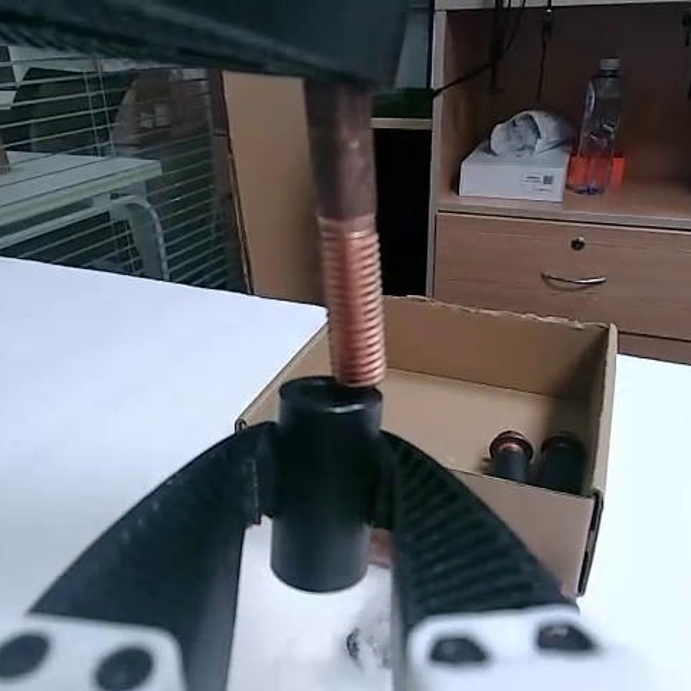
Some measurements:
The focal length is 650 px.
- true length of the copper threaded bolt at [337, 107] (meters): 0.054
